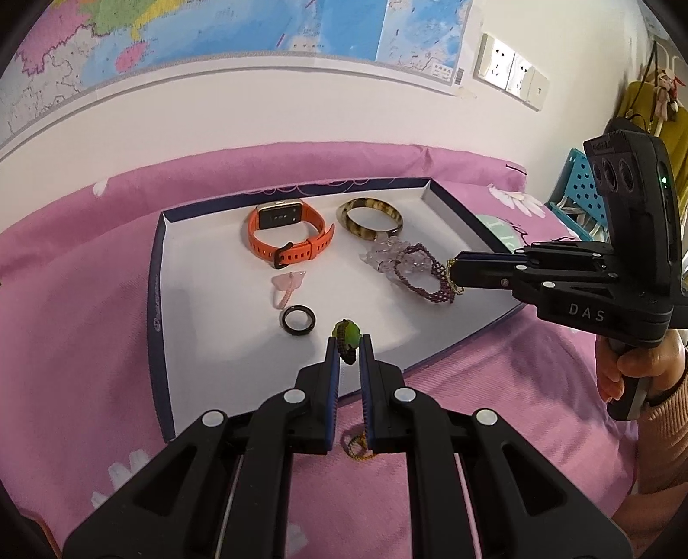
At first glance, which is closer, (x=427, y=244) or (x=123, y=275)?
(x=123, y=275)

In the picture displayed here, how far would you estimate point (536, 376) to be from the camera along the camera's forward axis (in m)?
0.168

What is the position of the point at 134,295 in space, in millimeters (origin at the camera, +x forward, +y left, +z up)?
(158, 162, -13)

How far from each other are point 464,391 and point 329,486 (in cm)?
10.7

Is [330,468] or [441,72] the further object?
[441,72]

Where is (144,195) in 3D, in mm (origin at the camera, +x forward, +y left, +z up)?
(220, 218, 90)

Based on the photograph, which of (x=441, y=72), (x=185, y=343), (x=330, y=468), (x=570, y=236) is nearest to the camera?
(x=330, y=468)

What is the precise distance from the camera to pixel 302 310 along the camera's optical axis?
17.9cm

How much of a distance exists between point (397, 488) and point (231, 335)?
0.447ft

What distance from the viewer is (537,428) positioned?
0.446 feet

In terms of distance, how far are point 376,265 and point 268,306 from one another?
0.093m

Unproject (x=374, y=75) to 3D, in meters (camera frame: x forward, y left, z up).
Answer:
(0.253, -0.037, 0.249)

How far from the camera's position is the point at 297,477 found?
0.110m

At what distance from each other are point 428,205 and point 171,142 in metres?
0.312

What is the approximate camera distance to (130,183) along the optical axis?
20.5 cm

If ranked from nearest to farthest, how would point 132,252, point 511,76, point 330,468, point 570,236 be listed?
point 330,468 < point 132,252 < point 511,76 < point 570,236

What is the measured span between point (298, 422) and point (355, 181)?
235 mm

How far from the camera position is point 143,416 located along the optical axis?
10.8 centimetres

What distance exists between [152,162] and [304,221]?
0.194 m

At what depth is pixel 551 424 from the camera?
5.41 inches

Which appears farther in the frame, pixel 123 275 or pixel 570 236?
pixel 570 236

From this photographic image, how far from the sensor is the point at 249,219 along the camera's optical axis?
228 mm

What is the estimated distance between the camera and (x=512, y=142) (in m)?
0.427
